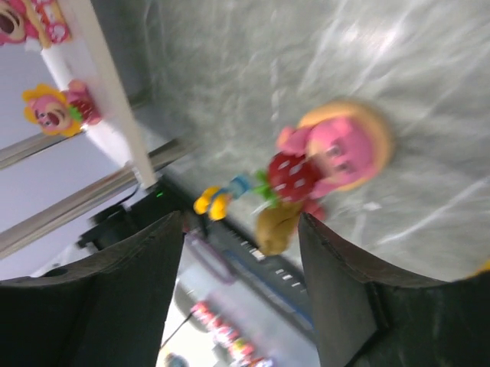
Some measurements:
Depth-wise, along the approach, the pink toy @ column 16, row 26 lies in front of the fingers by 161 mm.
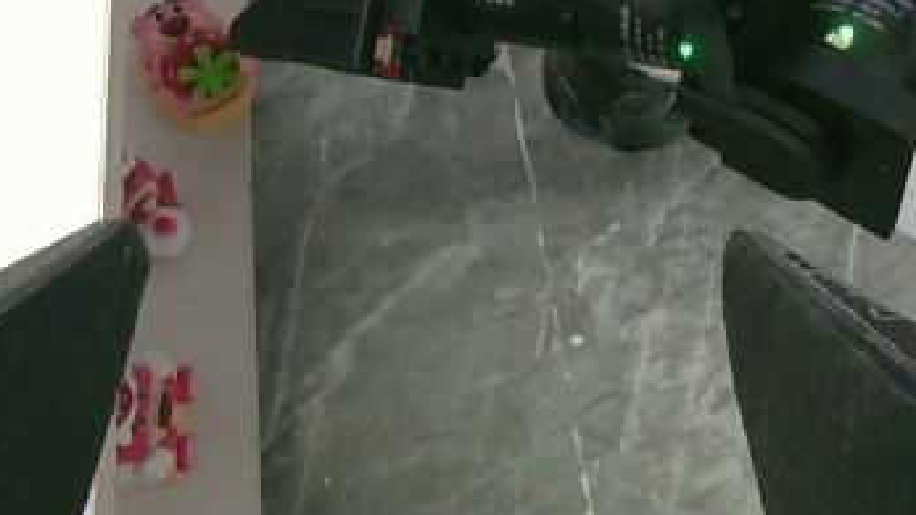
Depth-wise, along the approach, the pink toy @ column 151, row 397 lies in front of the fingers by 91 mm.
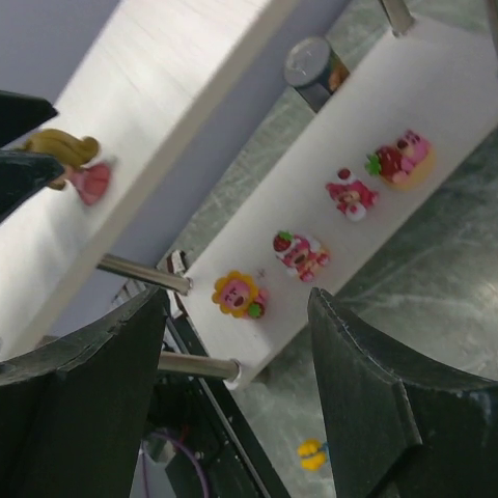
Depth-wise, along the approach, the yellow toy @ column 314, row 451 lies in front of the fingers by 32 mm.
